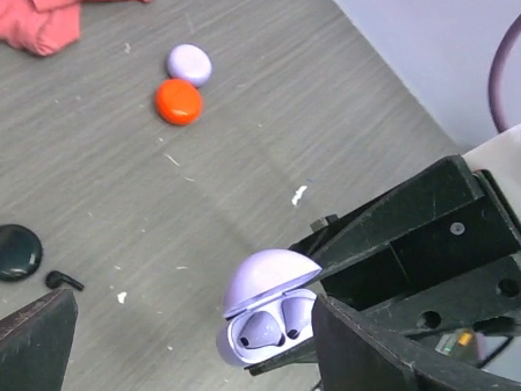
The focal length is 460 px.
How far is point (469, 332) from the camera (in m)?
0.55
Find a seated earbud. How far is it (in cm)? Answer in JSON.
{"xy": [261, 331], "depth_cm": 17.6}
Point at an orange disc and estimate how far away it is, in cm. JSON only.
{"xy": [179, 101], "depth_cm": 46.7}
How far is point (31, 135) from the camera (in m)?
0.42
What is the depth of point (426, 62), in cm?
63.8
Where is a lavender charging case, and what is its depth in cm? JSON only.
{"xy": [272, 275], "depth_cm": 17.4}
